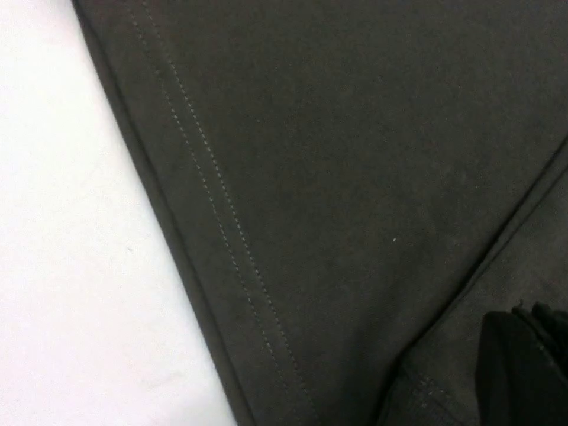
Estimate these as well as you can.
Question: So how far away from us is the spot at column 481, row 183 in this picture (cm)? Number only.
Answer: 18.9

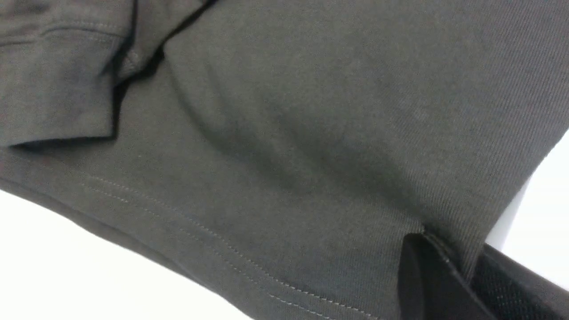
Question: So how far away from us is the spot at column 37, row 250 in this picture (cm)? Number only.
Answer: 23.9

